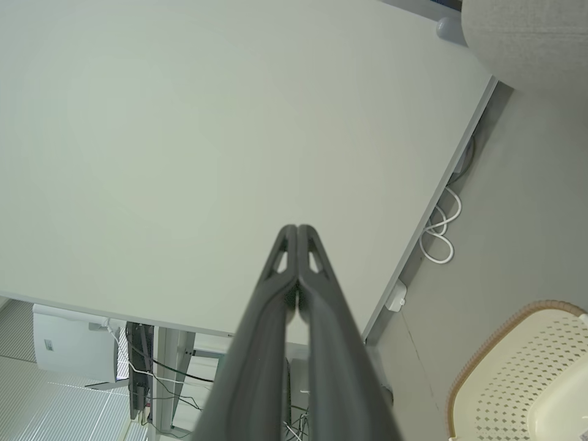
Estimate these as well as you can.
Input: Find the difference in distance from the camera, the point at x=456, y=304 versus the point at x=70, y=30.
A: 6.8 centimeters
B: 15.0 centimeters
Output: B: 15.0 centimeters
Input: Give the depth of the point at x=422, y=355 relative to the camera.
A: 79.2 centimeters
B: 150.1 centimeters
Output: A: 79.2 centimeters
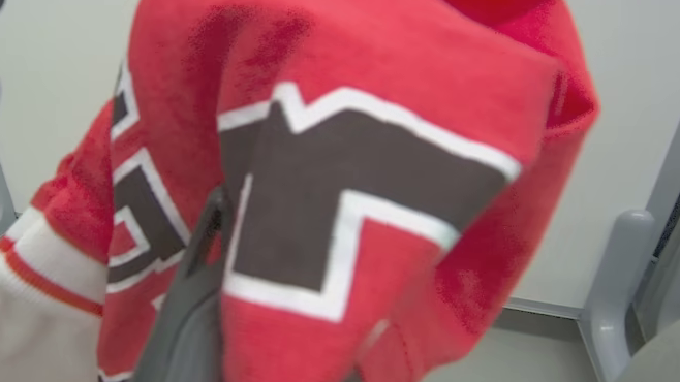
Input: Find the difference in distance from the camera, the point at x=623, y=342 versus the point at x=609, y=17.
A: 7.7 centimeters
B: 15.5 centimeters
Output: B: 15.5 centimeters
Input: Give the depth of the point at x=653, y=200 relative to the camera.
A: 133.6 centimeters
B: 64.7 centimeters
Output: B: 64.7 centimeters
